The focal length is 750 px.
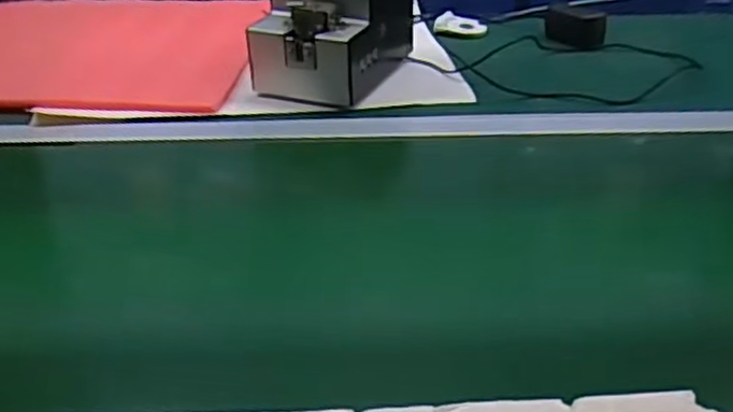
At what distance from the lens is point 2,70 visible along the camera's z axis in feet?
3.04

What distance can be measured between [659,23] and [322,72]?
0.59m

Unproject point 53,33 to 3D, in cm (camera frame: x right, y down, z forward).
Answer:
(-44.0, -24.1, 103.2)

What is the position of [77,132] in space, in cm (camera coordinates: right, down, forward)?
(-31.1, -7.9, 79.5)

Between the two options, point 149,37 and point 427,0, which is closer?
point 149,37

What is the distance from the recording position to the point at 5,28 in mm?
1040

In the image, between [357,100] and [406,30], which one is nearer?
[357,100]

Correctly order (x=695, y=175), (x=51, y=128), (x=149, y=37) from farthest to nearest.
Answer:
(x=695, y=175) → (x=149, y=37) → (x=51, y=128)

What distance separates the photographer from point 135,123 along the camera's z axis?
0.82 m

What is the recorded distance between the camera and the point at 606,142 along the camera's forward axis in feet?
4.00

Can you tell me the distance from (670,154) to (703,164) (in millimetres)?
49

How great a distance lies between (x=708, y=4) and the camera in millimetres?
1217

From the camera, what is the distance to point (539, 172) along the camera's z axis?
4.163ft

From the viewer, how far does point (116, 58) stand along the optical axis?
0.97 m

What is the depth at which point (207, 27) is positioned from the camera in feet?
3.41

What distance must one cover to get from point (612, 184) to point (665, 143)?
0.10 m

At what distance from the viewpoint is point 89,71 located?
3.071ft

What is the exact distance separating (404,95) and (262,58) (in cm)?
16.2

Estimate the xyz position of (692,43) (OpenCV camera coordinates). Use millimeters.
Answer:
(485, -242, 1123)

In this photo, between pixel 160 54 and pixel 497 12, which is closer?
pixel 160 54

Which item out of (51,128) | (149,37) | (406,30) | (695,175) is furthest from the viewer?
(695,175)

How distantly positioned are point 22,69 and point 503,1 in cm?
71.5

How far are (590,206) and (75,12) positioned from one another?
34.13 inches
